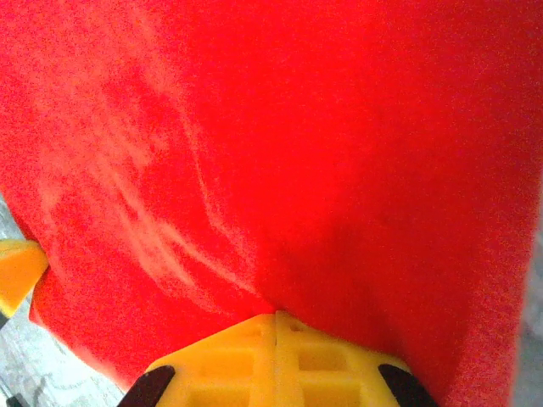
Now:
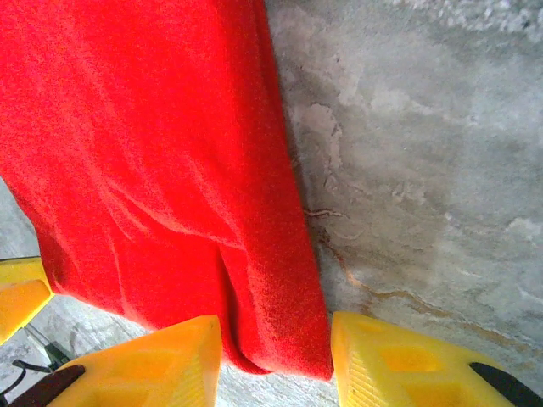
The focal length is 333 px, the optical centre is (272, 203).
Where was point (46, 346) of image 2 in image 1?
[8, 398]
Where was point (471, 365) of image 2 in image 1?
on the gripper
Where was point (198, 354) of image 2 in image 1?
on the gripper
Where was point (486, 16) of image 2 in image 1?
out of view
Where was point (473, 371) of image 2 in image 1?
on the gripper
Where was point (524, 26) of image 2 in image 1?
out of view
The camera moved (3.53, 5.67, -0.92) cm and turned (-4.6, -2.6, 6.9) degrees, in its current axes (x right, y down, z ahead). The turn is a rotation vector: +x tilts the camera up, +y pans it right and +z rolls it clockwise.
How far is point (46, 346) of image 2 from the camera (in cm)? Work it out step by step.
Match in image 1: (8, 398)
Lens distortion: small
Without the rotation = (8, 398) rotated by (4.6, 2.6, -6.9) degrees = (64, 385)
Shift in y = 385 - 346 = 39 px
Pixels from centre = 385 - 203 = 182 px
Depth = (focal length × move down - pixels from centre × move ahead) / shift = (333 × 5.67 - 182 × (-0.92)) / 39 = (1888.11 - (-167.44)) / 39 = 2055.55 / 39 = 52.7 cm
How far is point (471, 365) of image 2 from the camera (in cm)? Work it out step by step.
Match in image 1: it moves with the camera, so can't triangulate
Depth ≈ 6.2 cm
